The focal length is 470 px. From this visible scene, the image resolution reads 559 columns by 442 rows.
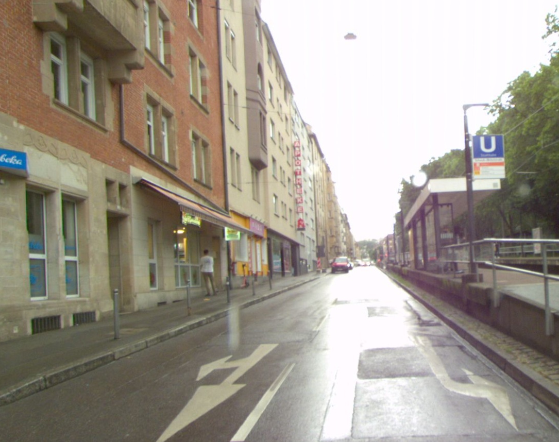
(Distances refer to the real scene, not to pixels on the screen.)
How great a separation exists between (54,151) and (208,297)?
9338 millimetres

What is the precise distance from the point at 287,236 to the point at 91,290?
88.6 feet

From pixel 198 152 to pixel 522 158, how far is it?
22057 mm

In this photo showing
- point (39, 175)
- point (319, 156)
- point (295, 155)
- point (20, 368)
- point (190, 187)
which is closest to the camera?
point (20, 368)

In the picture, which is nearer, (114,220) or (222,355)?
(222,355)

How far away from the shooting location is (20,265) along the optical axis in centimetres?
1045

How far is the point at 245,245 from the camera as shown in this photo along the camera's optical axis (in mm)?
27183

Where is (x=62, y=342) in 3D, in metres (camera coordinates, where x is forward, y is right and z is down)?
(10.03, -3.94, 2.38)

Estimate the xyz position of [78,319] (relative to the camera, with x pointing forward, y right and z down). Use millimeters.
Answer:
(11992, -4366, 2320)

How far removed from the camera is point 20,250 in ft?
34.4

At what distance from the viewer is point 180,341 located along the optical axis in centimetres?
1059

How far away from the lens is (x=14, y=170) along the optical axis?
32.9 feet

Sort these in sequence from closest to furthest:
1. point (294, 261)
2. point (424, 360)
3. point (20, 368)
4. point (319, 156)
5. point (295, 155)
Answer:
point (424, 360) → point (20, 368) → point (294, 261) → point (295, 155) → point (319, 156)

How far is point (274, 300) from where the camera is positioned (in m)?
19.7

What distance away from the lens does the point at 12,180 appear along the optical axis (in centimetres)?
1038

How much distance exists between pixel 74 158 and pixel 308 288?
16722mm

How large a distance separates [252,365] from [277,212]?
89.5 feet

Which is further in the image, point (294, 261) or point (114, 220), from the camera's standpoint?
point (294, 261)

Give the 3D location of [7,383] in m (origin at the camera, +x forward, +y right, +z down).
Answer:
(6.94, -3.37, 2.14)

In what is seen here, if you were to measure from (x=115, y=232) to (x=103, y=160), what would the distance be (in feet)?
7.01

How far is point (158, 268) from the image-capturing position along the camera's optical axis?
16570 millimetres

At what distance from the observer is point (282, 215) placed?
3693 cm

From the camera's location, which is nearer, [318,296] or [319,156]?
[318,296]
